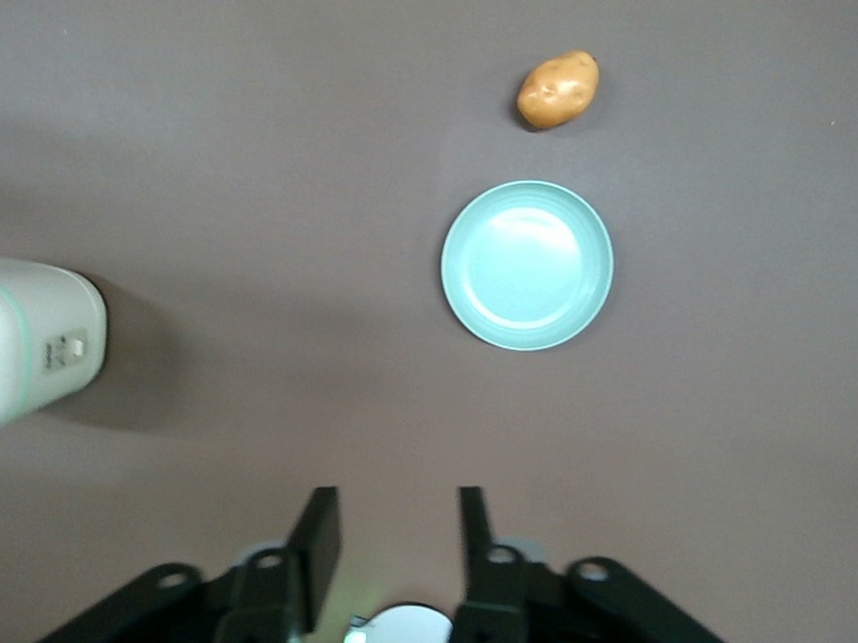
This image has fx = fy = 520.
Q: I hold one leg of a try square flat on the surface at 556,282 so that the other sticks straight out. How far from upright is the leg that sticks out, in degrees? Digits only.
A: 2
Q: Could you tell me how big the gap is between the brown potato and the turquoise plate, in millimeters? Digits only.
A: 57
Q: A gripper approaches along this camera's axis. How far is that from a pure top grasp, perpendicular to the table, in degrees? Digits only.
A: 10
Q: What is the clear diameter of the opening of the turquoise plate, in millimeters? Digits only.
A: 182
